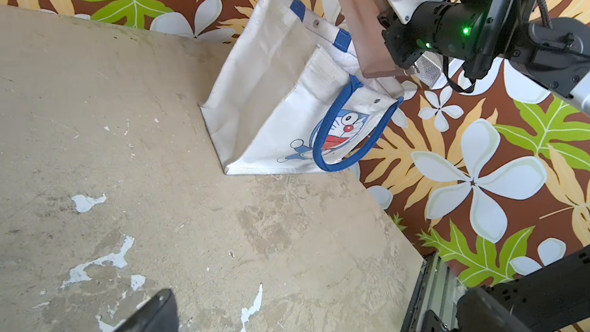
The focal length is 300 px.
**Current distance from fingertips to the open canvas bag located at (x=266, y=97)?
[a] 26.7 cm [b] 37.6 cm**
b

**You're looking through the wrist camera. How would you move to aim straight at the pencil pouch located at (x=350, y=10)?
[a] right: 4.5 cm / down: 4.7 cm [b] left: 4.5 cm / up: 4.7 cm [c] left: 4.5 cm / down: 4.7 cm [d] right: 4.5 cm / up: 4.7 cm**
d

**Please estimate how far the pencil pouch located at (x=350, y=10) lies ahead of the gripper tips along its pointing axis.
[a] 64.6 cm [b] 98.8 cm [c] 42.2 cm [d] 151.2 cm**
c

